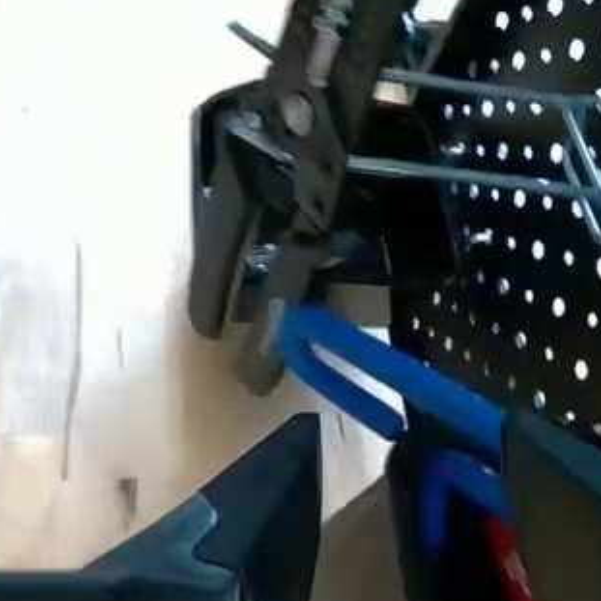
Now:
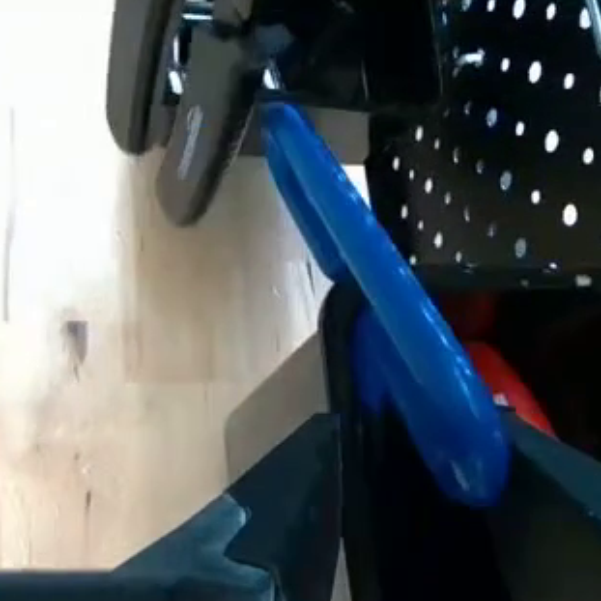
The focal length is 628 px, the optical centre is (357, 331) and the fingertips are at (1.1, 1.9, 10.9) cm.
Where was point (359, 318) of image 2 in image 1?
[427, 467]
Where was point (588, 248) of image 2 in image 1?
[600, 399]
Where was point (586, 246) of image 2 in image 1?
[598, 397]
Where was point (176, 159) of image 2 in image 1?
[258, 340]
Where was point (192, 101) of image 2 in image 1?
[274, 292]
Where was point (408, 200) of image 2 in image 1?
[430, 357]
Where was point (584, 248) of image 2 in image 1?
[597, 399]
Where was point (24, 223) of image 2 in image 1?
[84, 392]
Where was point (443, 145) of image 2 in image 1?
[460, 309]
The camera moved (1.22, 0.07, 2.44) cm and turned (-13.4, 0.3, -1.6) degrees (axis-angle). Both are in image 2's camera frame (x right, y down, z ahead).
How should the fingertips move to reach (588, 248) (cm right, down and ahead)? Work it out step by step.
In image 1: (600, 399)
Lens distortion: small, but the shift is too small to rely on once the turn is undone
Estimated depth: about 18.6 cm
Right of the camera = (x - centre x) * depth / focal length = (588 - 357) * 18.6 / 628 = 6.8 cm
Down from the camera = (y - centre y) * depth / focal length = (248 - 331) * 18.6 / 628 = -2.5 cm
From the fingertips = (right, down, depth) - fingertips = (6.8, -2.5, 18.6) - (1.1, 1.9, 10.9) = (5.7, -4.4, 7.7) cm
Is that point where the fingertips would close? no
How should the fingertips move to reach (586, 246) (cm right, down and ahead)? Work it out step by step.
In image 1: (598, 397)
Lens distortion: small, but the shift is too small to rely on once the turn is undone
Estimated depth: about 18.6 cm
Right of the camera = (x - centre x) * depth / focal length = (586 - 357) * 18.6 / 628 = 6.8 cm
Down from the camera = (y - centre y) * depth / focal length = (246 - 331) * 18.6 / 628 = -2.5 cm
From the fingertips = (right, down, depth) - fingertips = (6.8, -2.5, 18.6) - (1.1, 1.9, 10.9) = (5.7, -4.4, 7.7) cm
Is that point where the fingertips would close? no
